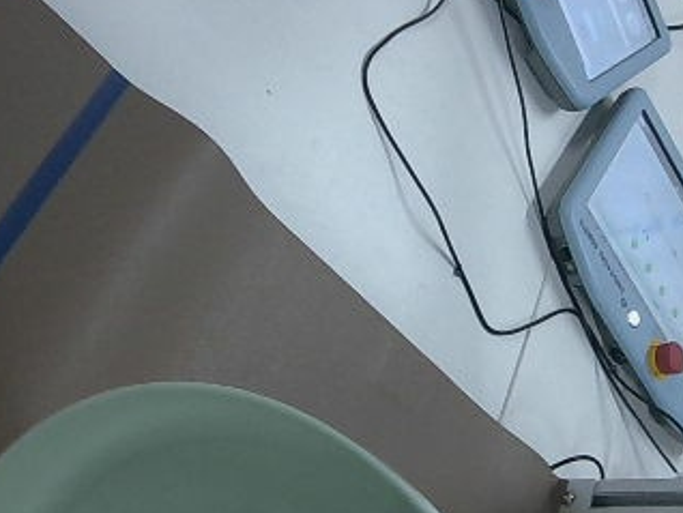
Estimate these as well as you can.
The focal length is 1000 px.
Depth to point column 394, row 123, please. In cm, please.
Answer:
about 73.0 centimeters
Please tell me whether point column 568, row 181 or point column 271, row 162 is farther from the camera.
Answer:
point column 568, row 181
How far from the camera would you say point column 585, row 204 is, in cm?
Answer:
about 82.8 centimeters
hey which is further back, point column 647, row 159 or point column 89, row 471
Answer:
point column 647, row 159
